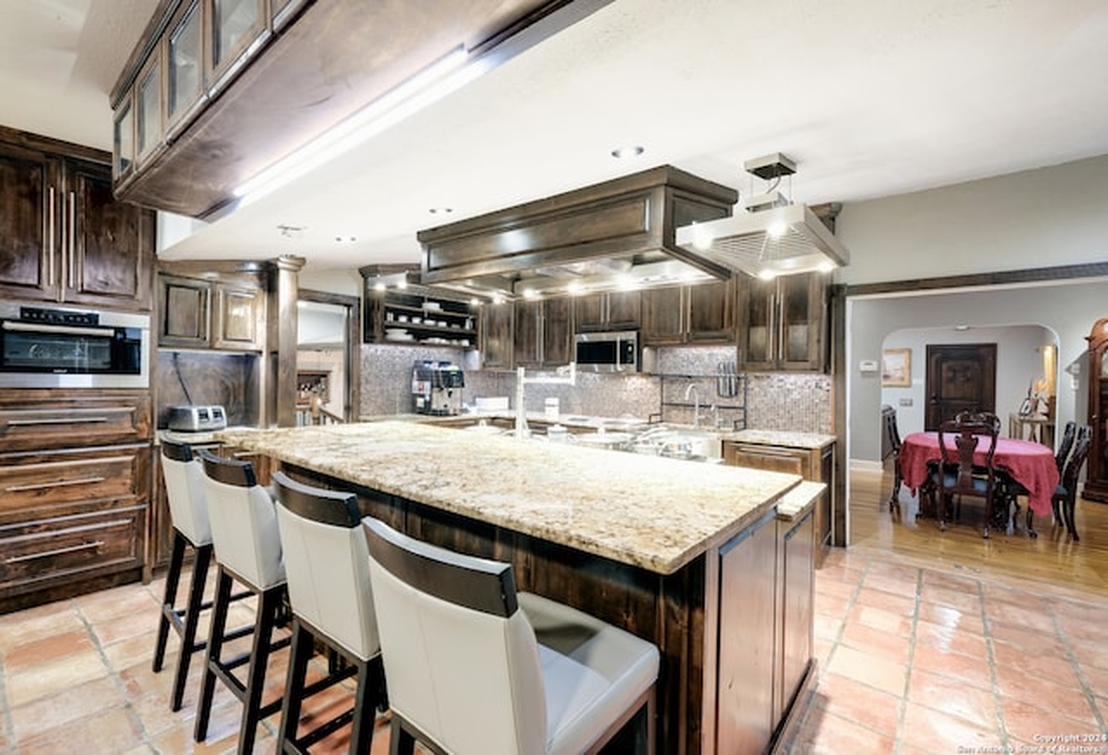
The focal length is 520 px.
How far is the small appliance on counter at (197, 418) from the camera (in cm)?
365.8
